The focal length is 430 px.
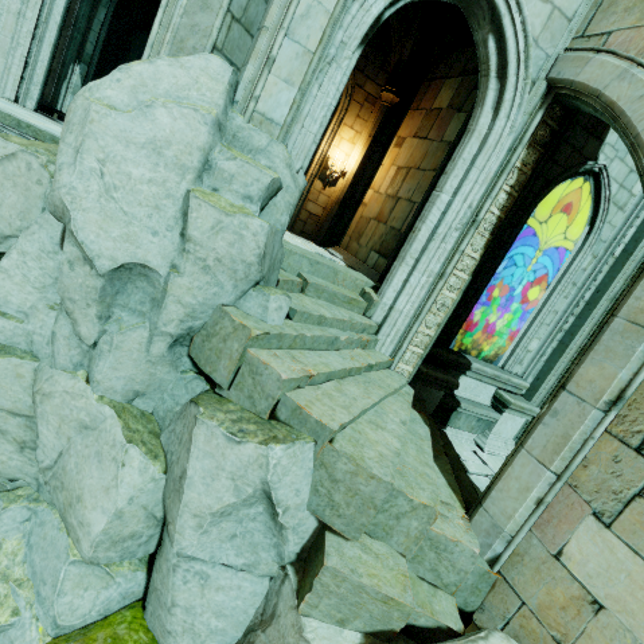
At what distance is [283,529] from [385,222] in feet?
26.2

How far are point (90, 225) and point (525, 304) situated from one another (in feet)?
33.5

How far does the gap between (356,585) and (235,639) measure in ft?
6.54

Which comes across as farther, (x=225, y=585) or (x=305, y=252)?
(x=305, y=252)

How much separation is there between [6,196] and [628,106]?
8.73 meters

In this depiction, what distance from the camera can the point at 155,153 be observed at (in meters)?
4.70

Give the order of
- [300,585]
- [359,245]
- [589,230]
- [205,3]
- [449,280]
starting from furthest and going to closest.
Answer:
[359,245] > [589,230] > [449,280] > [205,3] > [300,585]

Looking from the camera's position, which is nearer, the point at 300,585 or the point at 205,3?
the point at 300,585

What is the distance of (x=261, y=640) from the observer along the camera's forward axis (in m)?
4.92

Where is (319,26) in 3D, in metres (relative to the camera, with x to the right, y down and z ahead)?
(-0.05, -3.76, 5.37)

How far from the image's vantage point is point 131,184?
467cm

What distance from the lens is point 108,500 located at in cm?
511

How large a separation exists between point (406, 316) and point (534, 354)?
4060mm

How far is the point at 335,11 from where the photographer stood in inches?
210

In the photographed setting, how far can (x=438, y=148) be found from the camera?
998 cm

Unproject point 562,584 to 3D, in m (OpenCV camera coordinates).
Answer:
(2.45, 2.69, 4.76)

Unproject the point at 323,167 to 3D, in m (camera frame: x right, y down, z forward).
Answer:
(-0.01, -4.41, 12.14)

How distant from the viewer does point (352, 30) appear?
18.7 feet

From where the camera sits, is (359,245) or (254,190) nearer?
(254,190)

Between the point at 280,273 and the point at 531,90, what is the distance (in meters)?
4.94

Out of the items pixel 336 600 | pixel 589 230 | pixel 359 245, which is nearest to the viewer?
pixel 336 600

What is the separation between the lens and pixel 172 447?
17.5 feet

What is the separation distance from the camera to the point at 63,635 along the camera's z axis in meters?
6.02
